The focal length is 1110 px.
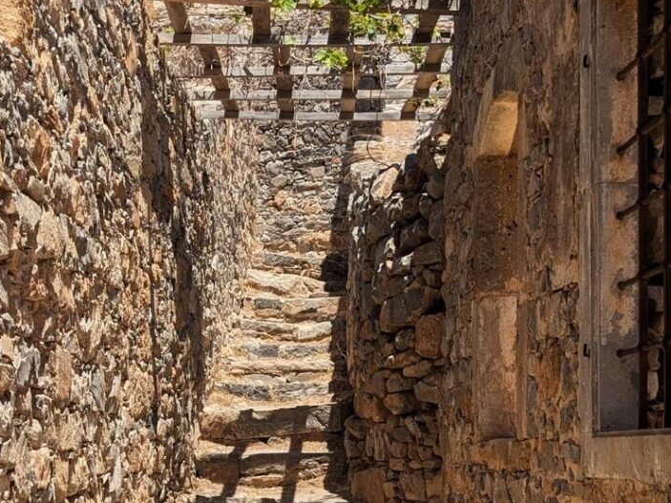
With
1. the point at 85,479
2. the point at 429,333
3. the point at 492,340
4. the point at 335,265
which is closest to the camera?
the point at 85,479

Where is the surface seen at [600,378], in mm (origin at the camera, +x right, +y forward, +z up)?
(845, 3574, -405)

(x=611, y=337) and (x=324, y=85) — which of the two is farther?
(x=324, y=85)

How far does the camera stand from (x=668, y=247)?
10.6 feet

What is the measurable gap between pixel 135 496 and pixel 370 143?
7471 millimetres

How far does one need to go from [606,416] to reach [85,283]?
228cm

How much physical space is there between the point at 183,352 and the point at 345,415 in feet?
5.45

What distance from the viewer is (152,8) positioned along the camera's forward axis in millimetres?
6670

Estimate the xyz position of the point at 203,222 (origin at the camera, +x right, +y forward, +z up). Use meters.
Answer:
(-1.07, 9.00, 0.23)

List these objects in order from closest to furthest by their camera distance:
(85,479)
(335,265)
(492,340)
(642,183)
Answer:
(642,183) → (85,479) → (492,340) → (335,265)

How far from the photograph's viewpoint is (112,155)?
208 inches

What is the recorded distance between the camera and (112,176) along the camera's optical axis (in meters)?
5.27

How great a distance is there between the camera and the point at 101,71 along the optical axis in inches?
199

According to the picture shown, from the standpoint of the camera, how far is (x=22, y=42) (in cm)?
382

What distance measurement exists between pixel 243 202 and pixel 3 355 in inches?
350

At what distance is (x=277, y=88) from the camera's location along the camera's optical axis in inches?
307

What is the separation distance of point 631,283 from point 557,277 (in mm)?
653

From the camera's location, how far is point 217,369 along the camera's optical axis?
9713 millimetres

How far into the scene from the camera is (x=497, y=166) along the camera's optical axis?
5.82 m

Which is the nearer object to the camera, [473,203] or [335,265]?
[473,203]

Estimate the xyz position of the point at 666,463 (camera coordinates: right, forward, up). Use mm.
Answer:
(824, 2795, -528)

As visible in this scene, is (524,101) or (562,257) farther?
(524,101)

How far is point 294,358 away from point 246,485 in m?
2.11
